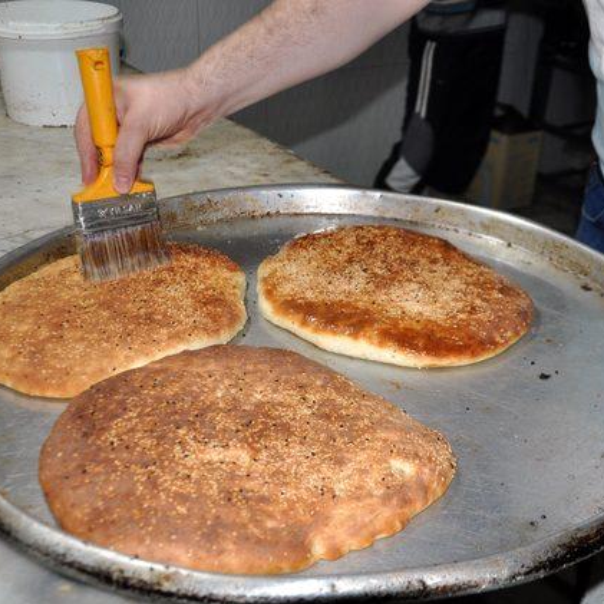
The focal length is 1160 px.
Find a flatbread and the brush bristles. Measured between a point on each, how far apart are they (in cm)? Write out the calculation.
Flatbread: pixel (237, 464), depth ≈ 76.5 cm
Brush bristles: pixel (122, 251), depth ≈ 93.5 cm
Offset in the image plane ≈ 18.4 cm
Depth offset = 93.5 − 76.5 = 17.0 cm
Straight-line distance = √(offset in the image plane² + depth offset²) = √(18.4² + 17.0²) = 25.1 cm
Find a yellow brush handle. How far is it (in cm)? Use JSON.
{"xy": [101, 122], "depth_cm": 89.7}
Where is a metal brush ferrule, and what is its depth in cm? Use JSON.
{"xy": [115, 213], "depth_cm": 91.5}
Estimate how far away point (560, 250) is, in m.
1.031
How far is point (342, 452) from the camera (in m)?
0.784
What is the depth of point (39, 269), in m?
0.958
